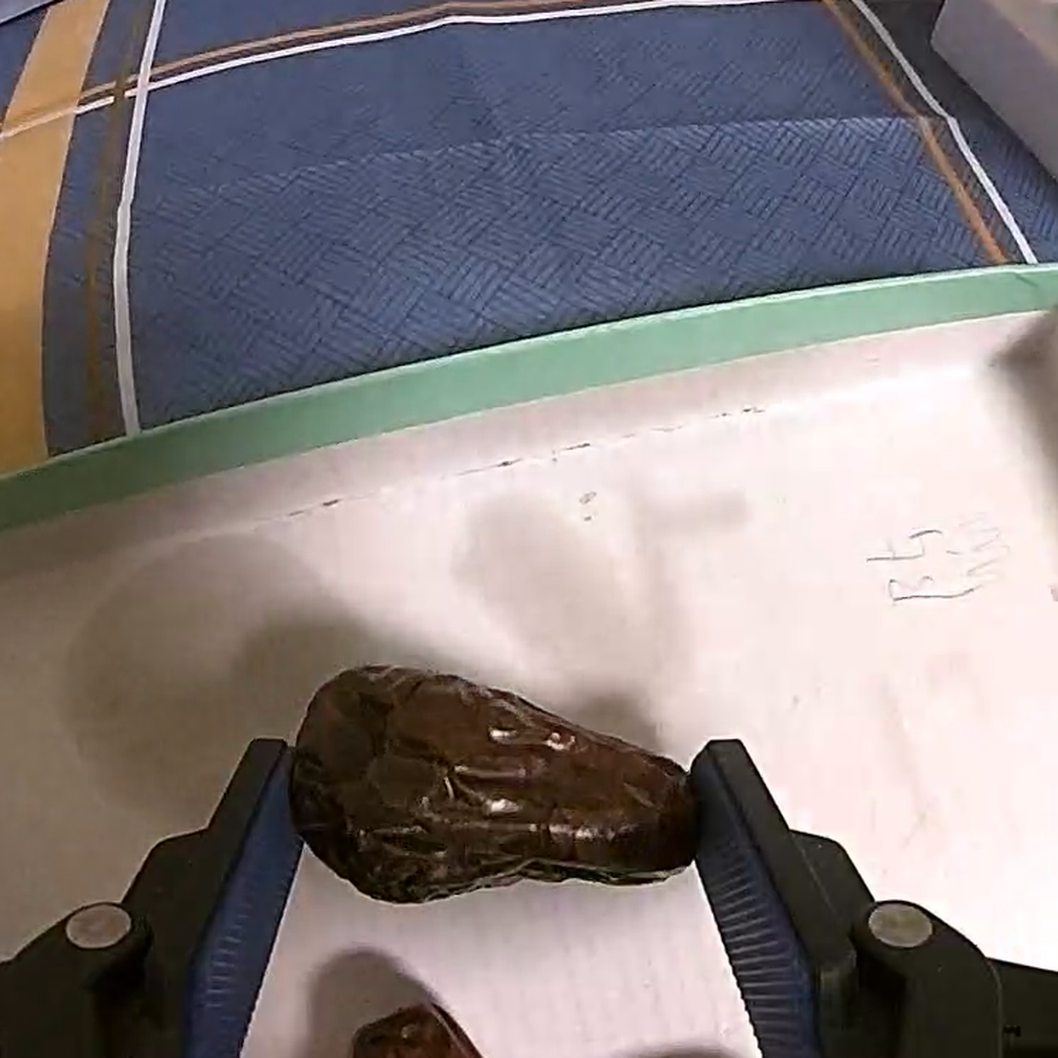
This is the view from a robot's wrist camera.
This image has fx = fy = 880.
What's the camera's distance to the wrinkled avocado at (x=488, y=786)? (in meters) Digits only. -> 0.102
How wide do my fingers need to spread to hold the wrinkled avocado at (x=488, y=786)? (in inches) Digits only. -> 1.0
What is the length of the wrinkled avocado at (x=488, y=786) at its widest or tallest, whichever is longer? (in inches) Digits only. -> 2.0
